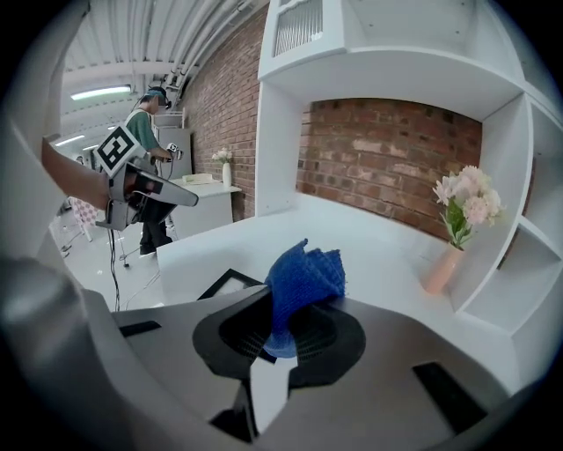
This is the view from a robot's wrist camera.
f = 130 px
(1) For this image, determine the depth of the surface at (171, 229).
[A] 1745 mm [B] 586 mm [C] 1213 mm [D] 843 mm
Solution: [A] 1745 mm
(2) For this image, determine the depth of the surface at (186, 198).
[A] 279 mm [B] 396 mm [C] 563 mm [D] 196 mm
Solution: [D] 196 mm
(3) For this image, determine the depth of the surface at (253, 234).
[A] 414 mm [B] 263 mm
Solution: [A] 414 mm
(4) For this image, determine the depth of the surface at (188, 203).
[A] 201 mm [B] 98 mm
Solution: [A] 201 mm
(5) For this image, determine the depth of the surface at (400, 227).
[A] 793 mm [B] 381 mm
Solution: [B] 381 mm
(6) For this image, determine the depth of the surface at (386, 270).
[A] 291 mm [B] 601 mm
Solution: [A] 291 mm
